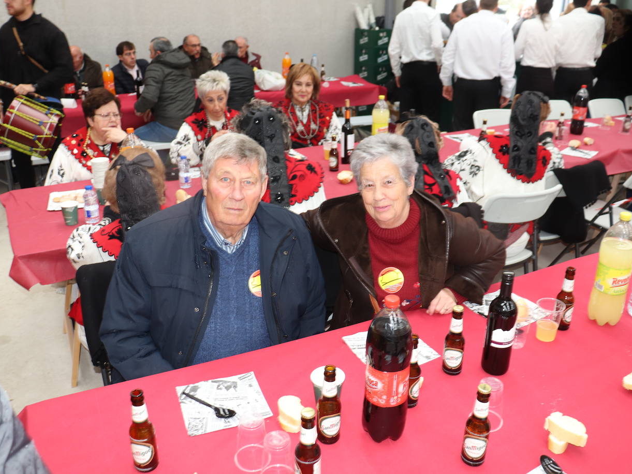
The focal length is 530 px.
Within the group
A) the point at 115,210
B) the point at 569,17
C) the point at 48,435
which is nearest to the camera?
the point at 48,435

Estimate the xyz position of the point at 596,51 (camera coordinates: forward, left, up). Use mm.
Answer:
(6169, -3266, 2165)

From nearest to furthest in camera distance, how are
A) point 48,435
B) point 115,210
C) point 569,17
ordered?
point 48,435, point 115,210, point 569,17

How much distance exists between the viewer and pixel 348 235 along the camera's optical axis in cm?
201

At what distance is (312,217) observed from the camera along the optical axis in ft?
6.82

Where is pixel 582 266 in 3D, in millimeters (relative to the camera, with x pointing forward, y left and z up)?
(2175, -1096, -120)

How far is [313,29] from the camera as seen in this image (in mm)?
8688

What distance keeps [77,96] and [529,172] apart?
194 inches

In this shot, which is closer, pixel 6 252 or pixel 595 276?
pixel 595 276

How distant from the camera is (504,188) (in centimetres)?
327

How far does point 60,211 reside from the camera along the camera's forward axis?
9.35 ft

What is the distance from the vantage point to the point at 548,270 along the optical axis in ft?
6.96

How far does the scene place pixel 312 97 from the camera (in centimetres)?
443

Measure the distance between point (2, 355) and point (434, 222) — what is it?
2.65 meters

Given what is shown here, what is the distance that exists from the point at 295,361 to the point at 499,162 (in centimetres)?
219

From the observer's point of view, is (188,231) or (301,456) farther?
(188,231)

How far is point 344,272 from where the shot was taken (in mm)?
2068

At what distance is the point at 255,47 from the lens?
836 centimetres

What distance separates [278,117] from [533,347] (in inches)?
66.3

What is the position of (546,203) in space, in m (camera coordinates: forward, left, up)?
(3.00, -1.31, 0.19)

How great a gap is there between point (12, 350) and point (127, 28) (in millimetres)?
5652

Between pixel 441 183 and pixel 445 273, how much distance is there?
31.7 inches

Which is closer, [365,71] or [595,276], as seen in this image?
[595,276]
